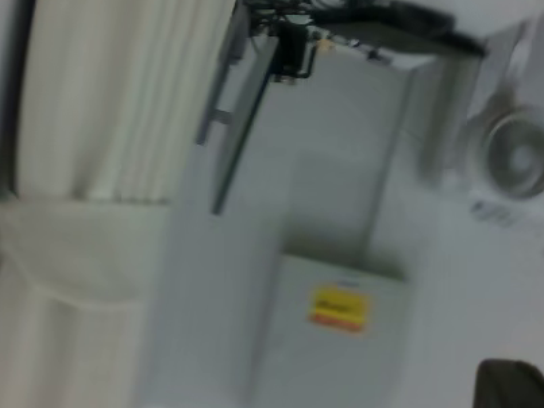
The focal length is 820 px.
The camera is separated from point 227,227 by 131 in.
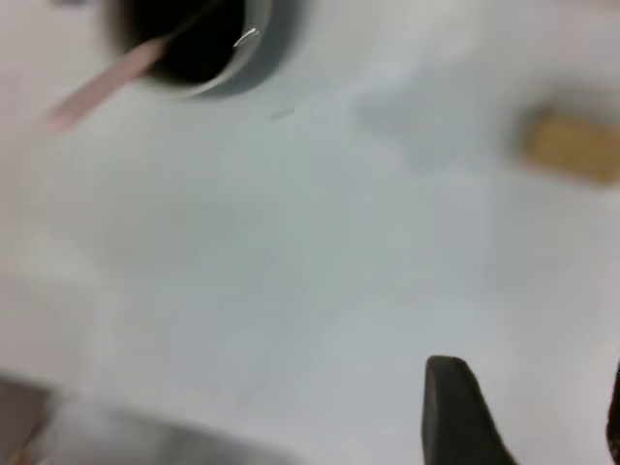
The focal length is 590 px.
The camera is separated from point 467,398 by 4 in.
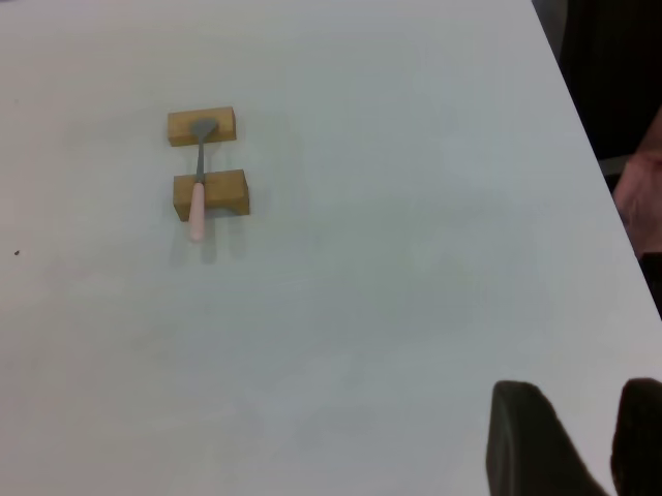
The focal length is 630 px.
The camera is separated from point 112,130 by 24 in.
